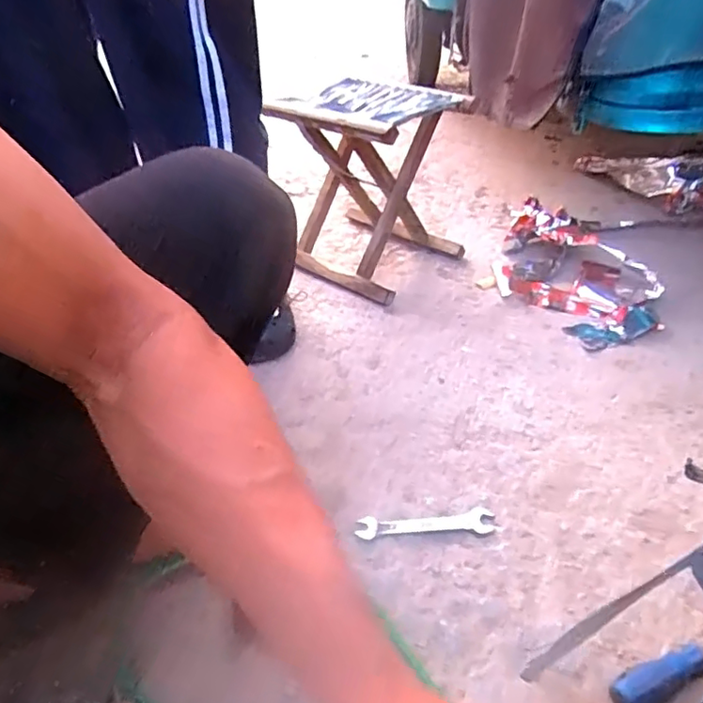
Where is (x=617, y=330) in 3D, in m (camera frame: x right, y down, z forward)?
(0.433, -0.035, 0.947)

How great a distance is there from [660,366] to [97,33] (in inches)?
35.64

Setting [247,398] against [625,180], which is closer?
[247,398]

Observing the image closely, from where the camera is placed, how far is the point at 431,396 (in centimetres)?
84.0

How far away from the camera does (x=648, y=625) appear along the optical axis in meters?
0.566

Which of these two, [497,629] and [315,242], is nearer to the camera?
[497,629]

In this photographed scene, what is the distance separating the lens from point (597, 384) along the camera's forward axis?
84.5 cm

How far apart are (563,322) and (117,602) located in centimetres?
77.1

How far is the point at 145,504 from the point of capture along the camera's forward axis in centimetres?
30.9

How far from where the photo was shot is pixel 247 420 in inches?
11.51

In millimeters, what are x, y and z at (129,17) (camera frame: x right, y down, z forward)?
(-276, -414, 719)

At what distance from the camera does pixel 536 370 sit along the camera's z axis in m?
0.882

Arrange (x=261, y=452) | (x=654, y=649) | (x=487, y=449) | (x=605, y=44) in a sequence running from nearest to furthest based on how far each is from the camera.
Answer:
(x=261, y=452) → (x=654, y=649) → (x=487, y=449) → (x=605, y=44)

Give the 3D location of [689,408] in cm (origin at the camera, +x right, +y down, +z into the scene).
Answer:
(46.7, 7.9, 80.2)

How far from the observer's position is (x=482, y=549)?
2.078ft

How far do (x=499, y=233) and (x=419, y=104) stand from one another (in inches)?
15.17

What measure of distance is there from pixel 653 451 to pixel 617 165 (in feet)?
3.050

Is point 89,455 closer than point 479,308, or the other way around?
point 89,455

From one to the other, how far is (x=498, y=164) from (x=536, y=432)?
113.8cm

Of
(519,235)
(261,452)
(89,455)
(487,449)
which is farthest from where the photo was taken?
(519,235)

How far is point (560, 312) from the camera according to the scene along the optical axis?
100.0cm

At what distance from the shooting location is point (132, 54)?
2.448 feet

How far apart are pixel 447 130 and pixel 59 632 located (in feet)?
5.578
